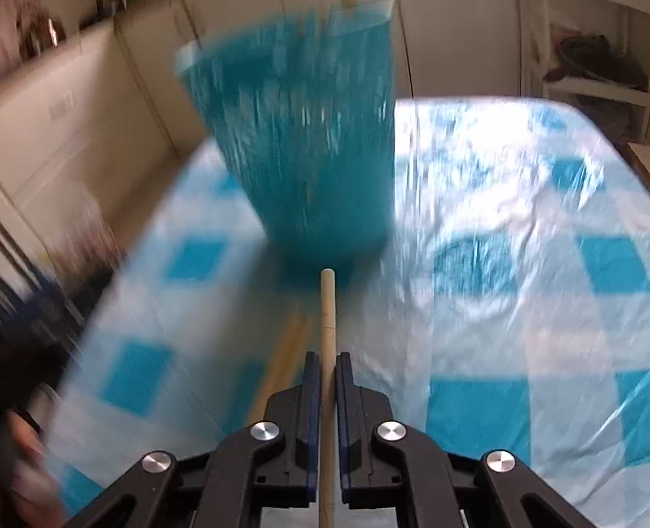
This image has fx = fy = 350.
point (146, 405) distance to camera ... 21 centimeters
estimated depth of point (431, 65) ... 98 centimeters
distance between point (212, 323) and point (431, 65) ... 111 centimeters
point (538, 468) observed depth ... 13 centimeters
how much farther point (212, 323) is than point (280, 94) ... 9 centimeters
